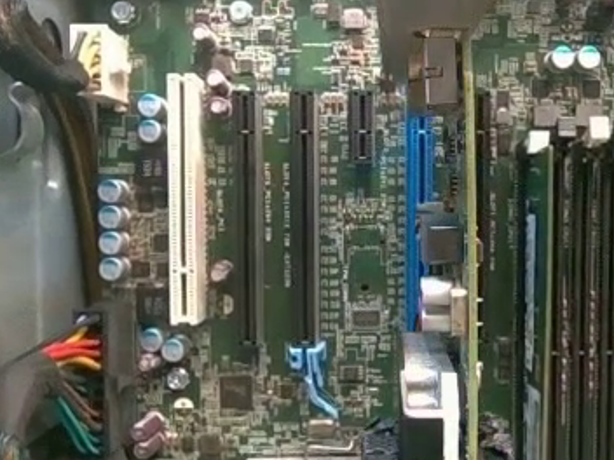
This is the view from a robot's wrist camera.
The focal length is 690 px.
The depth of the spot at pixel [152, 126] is 0.248 m.
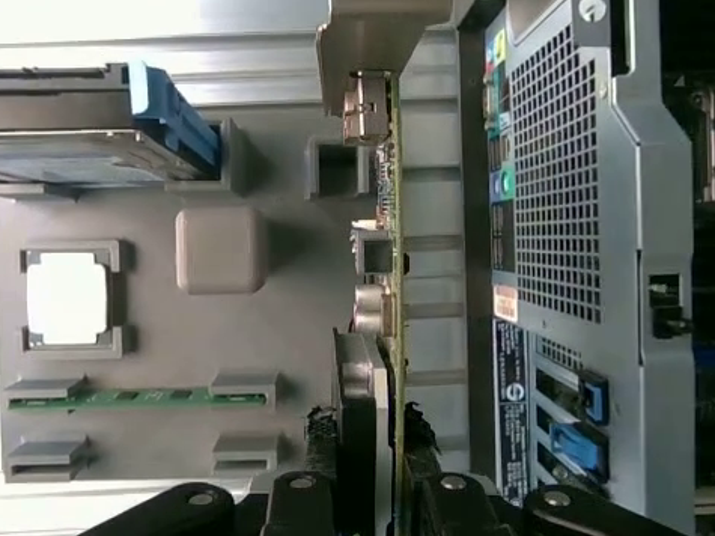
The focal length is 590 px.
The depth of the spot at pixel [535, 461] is 0.332 m.
